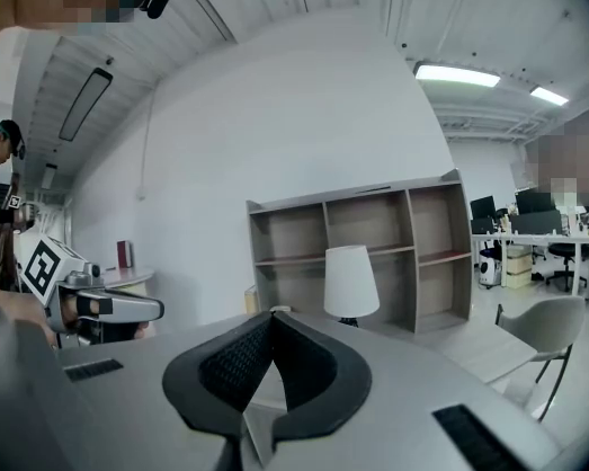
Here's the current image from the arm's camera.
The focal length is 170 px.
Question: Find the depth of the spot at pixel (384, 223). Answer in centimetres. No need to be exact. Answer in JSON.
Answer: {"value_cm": 73}

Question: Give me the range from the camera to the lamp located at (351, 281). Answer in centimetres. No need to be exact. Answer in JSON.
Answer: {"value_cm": 45}

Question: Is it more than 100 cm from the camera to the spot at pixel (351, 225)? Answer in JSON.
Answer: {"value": false}

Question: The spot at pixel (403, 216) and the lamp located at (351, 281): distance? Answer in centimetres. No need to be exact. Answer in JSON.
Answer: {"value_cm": 40}

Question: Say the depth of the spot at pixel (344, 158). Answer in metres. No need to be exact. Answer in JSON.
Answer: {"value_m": 0.75}

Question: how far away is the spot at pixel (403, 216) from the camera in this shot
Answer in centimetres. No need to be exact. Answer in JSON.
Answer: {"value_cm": 64}

